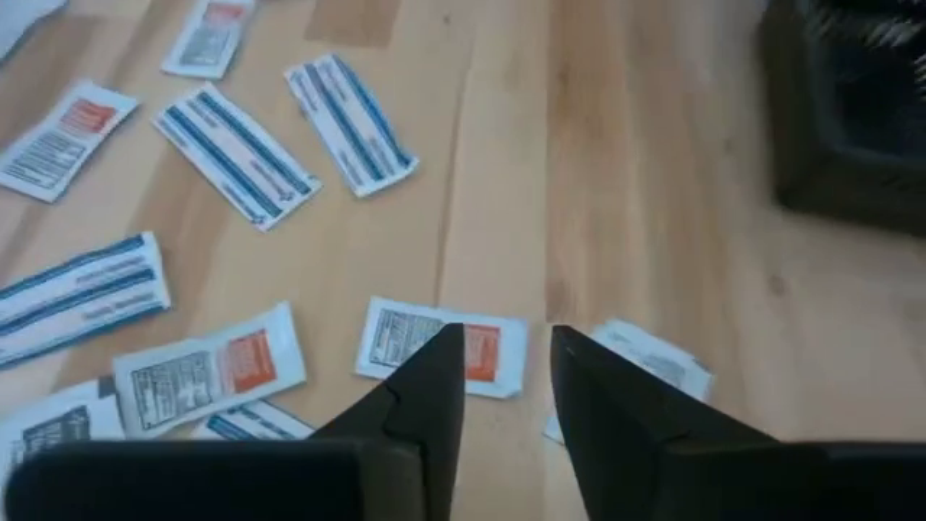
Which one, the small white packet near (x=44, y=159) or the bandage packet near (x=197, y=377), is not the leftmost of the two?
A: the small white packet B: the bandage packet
B
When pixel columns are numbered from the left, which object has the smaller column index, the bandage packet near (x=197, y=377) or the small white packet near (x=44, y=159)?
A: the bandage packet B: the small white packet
B
